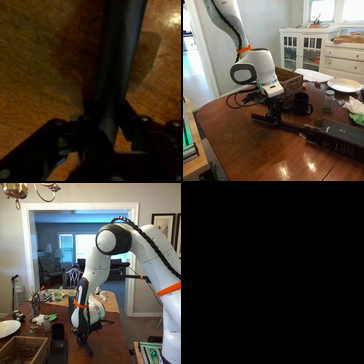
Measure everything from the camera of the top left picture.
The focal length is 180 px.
<question>Tell me how far into the scene the rod located at (119, 50) sits, measured from the camera. Measure in metres. No need to be exact.</question>
<answer>0.13 m.</answer>
<question>So how far away from us is the surface at (25, 100) in this picture? Measure in metres. No need to be exact.</question>
<answer>0.17 m.</answer>
<question>Range to the surface at (155, 109)? Measure in metres. No need to be exact.</question>
<answer>0.19 m.</answer>
<question>Please report the distance between the lens and the surface at (18, 99). Measure in metres. No need to be exact.</question>
<answer>0.17 m.</answer>
<question>Estimate how far the surface at (54, 76) lies from the rod located at (119, 50) in the physical scene. Measure in metres. No need to be exact.</question>
<answer>0.06 m.</answer>
